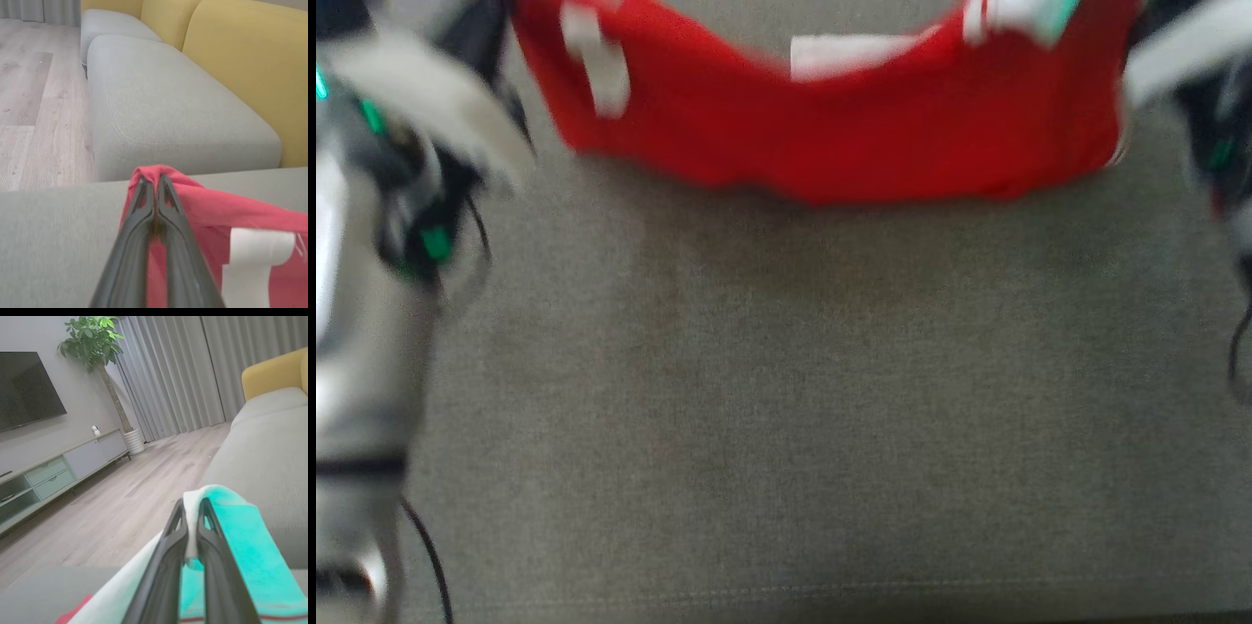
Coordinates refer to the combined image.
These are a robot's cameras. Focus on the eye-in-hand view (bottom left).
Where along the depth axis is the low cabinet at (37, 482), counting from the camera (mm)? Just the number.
2197
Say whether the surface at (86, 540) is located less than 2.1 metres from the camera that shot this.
yes
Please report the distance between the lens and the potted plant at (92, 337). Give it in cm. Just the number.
311.9
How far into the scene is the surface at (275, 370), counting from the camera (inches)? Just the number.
87.5
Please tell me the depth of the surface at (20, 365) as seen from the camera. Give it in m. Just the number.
2.591
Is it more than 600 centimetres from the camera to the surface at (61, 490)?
no
